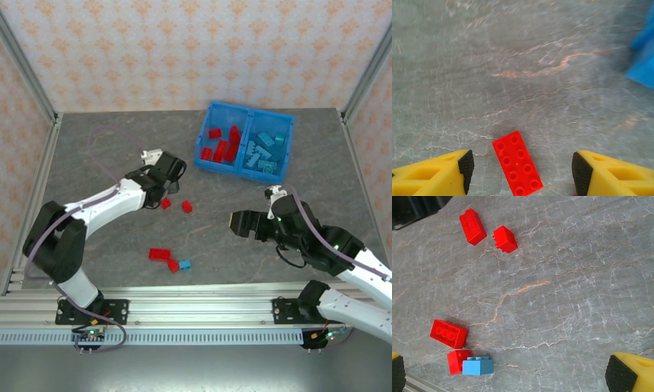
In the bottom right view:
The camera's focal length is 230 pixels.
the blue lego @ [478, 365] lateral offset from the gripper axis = left: 3.6 cm
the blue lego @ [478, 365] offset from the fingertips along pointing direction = 15.9 cm
